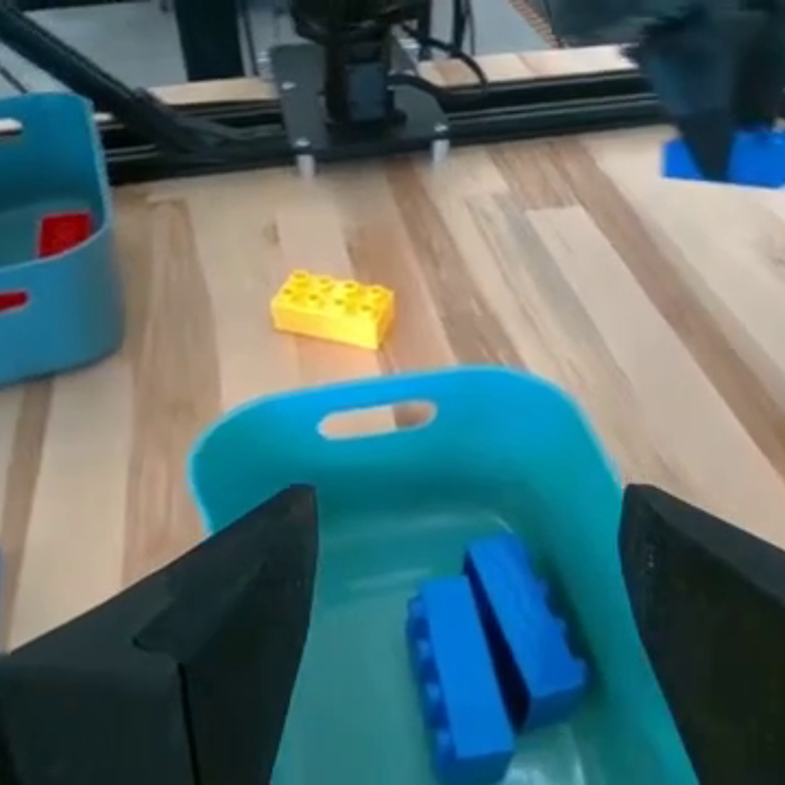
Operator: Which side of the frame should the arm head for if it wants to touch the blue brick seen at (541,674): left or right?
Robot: Right.
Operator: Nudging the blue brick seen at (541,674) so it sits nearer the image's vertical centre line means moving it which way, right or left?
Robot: Left.
